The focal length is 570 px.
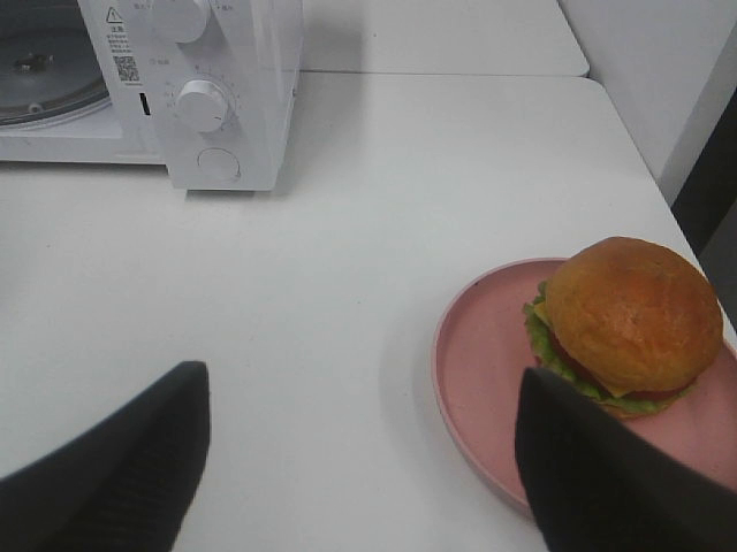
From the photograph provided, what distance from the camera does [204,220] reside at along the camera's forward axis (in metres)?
0.493

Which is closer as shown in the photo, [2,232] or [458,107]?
[2,232]

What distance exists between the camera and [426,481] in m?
0.342

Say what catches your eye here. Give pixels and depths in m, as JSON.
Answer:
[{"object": "pink plate", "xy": [472, 369], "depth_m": 0.390}]

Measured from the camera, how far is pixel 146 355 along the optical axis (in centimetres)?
40.0

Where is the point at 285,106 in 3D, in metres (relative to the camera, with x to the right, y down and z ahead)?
(-0.079, -0.140, 0.545)

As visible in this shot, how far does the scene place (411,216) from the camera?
1.628ft

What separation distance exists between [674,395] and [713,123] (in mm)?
263

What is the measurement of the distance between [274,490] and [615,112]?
501mm

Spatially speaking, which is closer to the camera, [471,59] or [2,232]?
[2,232]

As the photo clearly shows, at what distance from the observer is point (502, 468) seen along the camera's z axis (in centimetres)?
34.5

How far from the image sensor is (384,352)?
40.3 centimetres

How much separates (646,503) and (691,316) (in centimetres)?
26.6

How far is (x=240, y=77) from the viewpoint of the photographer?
0.423 meters

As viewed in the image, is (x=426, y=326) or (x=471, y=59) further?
(x=471, y=59)

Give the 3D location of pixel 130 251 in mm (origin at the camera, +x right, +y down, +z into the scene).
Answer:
(-192, -3, 468)

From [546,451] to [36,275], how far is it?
44.4 centimetres

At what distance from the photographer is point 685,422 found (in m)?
0.358
